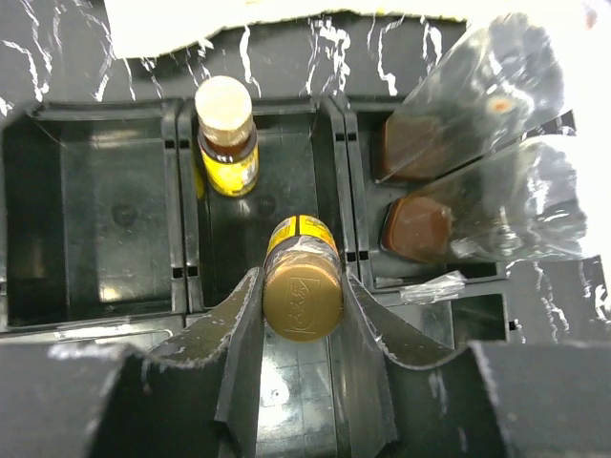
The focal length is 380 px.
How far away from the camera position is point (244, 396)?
58 millimetres

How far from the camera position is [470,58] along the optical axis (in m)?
0.195

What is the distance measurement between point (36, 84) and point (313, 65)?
0.247m

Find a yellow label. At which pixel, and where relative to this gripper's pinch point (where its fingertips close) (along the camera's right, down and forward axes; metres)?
[313, 228], offset (0.004, -0.021, 0.009)

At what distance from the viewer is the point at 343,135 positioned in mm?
278

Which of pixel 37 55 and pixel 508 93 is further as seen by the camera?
pixel 37 55

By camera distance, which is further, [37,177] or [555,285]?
[555,285]

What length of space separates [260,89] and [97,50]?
14.8cm

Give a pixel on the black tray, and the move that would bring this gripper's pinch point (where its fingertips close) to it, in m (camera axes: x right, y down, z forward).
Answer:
(91, 205), offset (-0.185, -0.043, 0.168)

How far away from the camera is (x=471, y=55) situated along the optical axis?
194 mm

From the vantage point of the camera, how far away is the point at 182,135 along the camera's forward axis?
0.851 feet

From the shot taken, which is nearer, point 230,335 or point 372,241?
point 230,335

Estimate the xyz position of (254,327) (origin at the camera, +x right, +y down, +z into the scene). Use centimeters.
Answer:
(-1.3, 2.3, 8.9)

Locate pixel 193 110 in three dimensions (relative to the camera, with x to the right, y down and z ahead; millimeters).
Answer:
(-87, -93, 280)

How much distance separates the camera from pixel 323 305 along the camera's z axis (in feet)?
0.406

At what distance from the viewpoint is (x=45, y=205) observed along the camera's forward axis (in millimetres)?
286

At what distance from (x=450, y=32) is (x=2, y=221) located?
1.409ft

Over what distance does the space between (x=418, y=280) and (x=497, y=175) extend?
0.168m

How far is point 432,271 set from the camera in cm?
35.4

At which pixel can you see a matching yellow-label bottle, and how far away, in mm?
(225, 124), 190 mm
